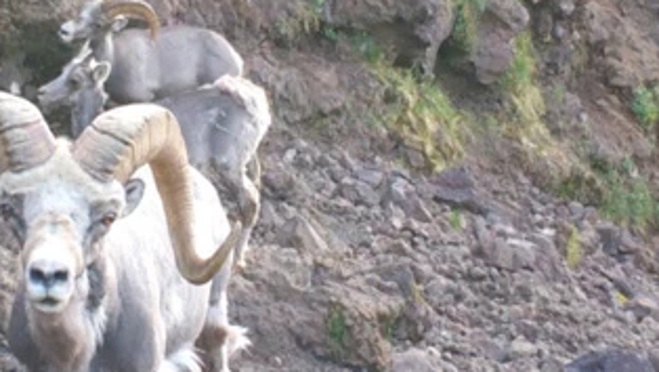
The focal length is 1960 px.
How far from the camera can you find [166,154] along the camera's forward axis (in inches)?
346

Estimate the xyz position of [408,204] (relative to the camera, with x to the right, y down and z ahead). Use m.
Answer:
(0.70, 0.17, 17.64)

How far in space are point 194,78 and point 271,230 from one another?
1.49 metres

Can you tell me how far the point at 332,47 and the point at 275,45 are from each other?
0.73 meters

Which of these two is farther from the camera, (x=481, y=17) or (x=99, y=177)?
(x=481, y=17)

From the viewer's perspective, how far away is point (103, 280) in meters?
8.34

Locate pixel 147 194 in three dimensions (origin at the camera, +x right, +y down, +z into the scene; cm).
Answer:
(-88, 4, 949)

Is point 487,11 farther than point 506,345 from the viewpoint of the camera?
Yes

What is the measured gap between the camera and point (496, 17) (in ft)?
69.0

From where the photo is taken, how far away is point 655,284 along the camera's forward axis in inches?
756

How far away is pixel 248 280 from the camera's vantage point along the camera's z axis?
14.2 metres

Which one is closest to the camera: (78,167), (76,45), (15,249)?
(78,167)

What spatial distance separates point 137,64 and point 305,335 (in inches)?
139

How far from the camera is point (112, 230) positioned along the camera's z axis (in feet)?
28.4

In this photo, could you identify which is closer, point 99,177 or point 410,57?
point 99,177

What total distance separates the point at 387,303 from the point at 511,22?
710cm

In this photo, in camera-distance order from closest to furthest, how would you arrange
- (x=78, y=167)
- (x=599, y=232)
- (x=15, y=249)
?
(x=78, y=167) < (x=15, y=249) < (x=599, y=232)

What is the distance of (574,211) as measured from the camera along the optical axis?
2023 centimetres

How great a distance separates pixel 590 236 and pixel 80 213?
12163mm

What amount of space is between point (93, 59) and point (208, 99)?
3.65ft

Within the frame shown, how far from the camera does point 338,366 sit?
13.5 metres

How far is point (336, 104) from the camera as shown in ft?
61.8

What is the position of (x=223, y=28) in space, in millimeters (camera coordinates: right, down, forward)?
(-1002, -1492, 18502)
